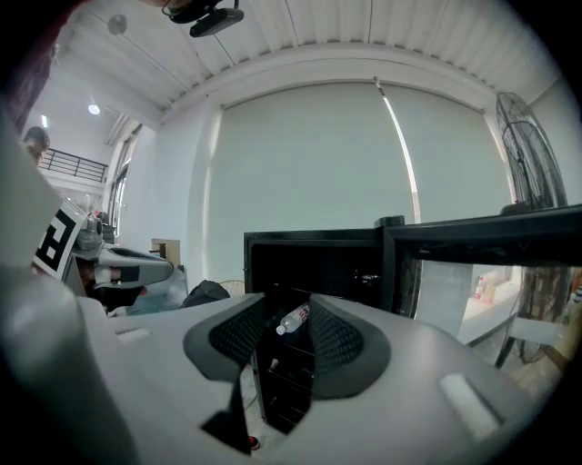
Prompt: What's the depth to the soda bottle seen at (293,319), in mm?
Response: roughly 450 millimetres

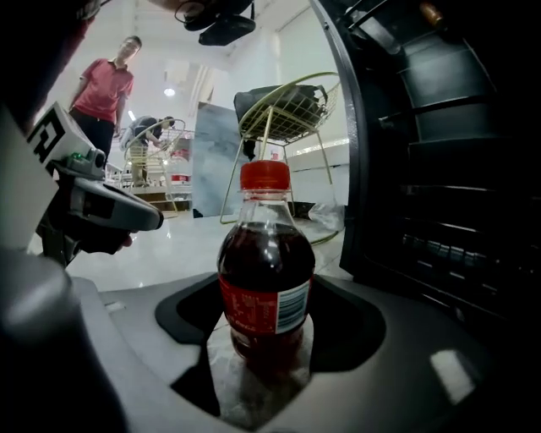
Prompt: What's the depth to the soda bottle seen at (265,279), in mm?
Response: roughly 54 millimetres

